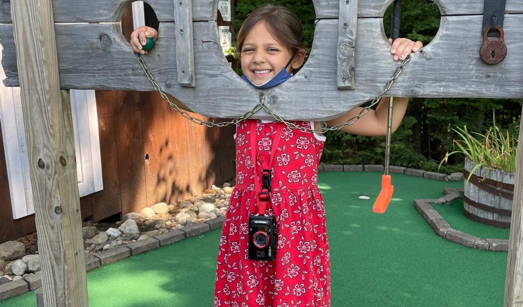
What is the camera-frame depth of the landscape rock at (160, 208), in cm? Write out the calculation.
Edges: (150, 208), (169, 208)
True span across the line of sight ≈ 17.2 cm
Span in pixels = 169 − 150 = 19 px
Focal length ≈ 470 px
Depth = focal length × true span / span in pixels = 470 × 17.2 / 19 = 425.5 cm
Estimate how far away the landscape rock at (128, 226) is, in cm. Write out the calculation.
Edges: (117, 228), (138, 228)
True span across the line of sight ≈ 16.8 cm
Span in pixels = 138 − 117 = 21 px
Depth = focal length × true span / span in pixels = 470 × 16.8 / 21 = 376.0 cm
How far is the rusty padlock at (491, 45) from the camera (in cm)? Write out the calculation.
Edges: (492, 26), (492, 65)
True span across the line of sight ≈ 11.6 cm
Span in pixels = 65 − 26 = 39 px
Depth = focal length × true span / span in pixels = 470 × 11.6 / 39 = 139.8 cm
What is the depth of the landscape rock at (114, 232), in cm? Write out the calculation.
Edges: (106, 232), (121, 232)
True span across the line of sight ≈ 12.4 cm
Span in pixels = 121 − 106 = 15 px
Depth = focal length × true span / span in pixels = 470 × 12.4 / 15 = 388.5 cm
